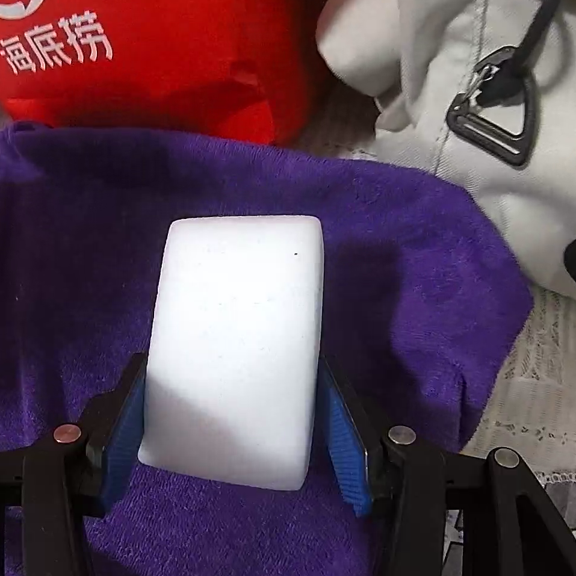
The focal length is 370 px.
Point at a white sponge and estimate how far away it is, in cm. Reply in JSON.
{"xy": [233, 358], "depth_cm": 10.2}
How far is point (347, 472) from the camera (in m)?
0.076
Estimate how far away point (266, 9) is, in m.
0.118
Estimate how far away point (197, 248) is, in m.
0.115
